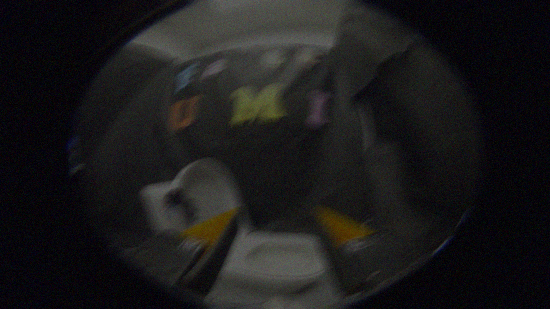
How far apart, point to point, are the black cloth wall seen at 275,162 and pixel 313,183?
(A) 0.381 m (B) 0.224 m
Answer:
(A)
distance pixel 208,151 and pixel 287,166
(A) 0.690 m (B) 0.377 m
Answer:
(A)
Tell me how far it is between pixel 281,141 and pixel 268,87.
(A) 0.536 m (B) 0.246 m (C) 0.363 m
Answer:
(A)
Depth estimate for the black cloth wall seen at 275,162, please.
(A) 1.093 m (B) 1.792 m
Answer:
(A)
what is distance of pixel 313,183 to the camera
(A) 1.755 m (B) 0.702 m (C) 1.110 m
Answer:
(C)
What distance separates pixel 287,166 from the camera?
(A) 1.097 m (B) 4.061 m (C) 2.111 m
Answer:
(A)
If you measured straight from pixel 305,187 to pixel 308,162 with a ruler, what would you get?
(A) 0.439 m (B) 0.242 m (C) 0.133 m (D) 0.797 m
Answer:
(B)
